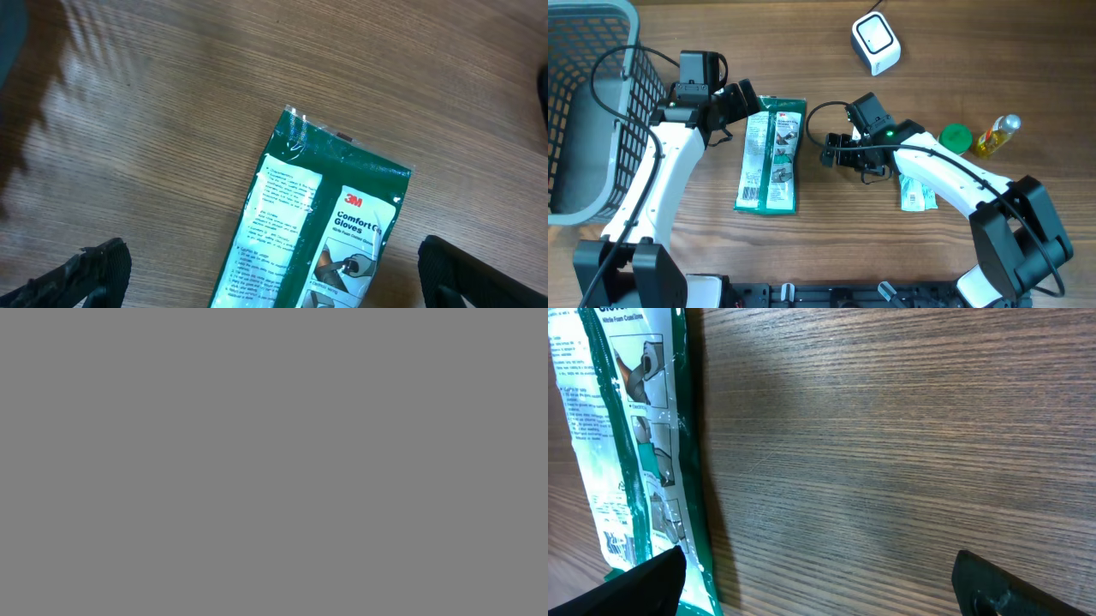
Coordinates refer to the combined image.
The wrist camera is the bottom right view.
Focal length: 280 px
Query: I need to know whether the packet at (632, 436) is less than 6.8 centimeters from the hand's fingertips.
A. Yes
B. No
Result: B
